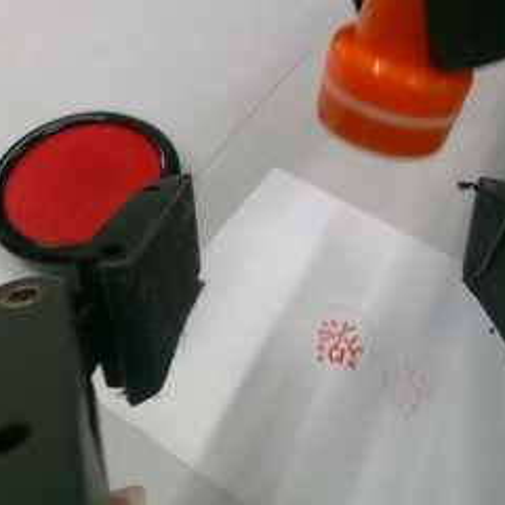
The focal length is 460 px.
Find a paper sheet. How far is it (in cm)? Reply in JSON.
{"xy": [348, 396], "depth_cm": 14.0}
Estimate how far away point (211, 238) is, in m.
0.17
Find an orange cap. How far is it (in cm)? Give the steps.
Pixel: (390, 99)
Endpoints: (332, 47), (460, 104)
Size in the image = √((460 − 332)² + (104 − 47)²) = 140 px
True size ≈ 2.4 cm
Depth = focal length × true size / size in the image = 460 × 2.4 / 140 = 7.9 cm
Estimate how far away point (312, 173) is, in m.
0.18
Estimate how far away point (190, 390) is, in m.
0.14
